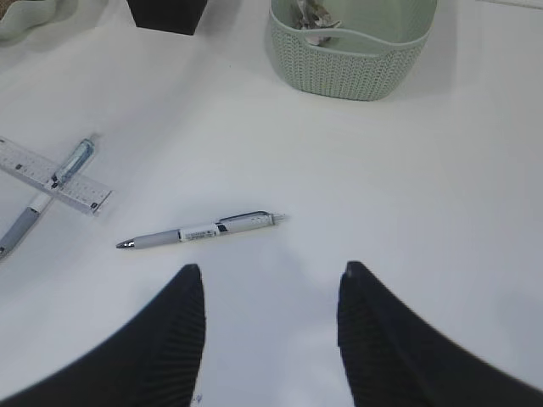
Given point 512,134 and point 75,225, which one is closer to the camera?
point 75,225

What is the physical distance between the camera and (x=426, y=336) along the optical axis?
8.0 centimetres

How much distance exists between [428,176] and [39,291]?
0.361m

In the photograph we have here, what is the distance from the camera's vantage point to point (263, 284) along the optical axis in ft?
1.156

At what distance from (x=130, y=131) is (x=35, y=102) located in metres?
0.115

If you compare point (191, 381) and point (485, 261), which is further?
point (485, 261)

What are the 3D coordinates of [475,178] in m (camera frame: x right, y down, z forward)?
(0.192, -0.008, 0.397)

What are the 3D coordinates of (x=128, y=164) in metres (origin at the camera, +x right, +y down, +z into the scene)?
(-0.142, -0.023, 0.411)

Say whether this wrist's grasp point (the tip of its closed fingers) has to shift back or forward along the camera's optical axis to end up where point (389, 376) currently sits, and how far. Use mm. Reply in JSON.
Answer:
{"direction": "back", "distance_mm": 43}

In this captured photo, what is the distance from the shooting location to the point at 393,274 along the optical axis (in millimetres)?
355

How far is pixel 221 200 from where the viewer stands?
0.391 meters

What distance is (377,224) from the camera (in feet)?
1.235

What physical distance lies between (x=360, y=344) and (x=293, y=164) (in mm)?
316

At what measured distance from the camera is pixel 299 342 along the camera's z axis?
0.330 meters

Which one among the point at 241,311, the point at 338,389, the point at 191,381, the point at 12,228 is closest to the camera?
the point at 191,381

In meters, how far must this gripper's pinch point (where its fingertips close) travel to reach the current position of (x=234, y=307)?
0.237

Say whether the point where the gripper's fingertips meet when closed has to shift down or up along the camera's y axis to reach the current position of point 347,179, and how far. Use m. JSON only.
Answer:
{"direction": "up", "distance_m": 0.033}

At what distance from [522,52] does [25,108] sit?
546mm

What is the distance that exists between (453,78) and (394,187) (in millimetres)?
157

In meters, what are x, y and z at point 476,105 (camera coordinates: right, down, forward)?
(0.212, -0.085, 0.438)

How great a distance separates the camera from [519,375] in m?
0.317

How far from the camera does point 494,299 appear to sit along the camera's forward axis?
0.343 meters

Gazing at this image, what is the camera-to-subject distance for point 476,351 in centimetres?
32.5

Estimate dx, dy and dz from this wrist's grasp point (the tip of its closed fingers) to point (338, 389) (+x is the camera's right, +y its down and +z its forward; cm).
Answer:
(5.0, 12.6, 19.3)

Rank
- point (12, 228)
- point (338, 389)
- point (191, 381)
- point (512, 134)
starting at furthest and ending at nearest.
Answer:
point (512, 134) → point (12, 228) → point (338, 389) → point (191, 381)

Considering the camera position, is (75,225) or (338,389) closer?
(338,389)

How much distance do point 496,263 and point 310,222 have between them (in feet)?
0.530
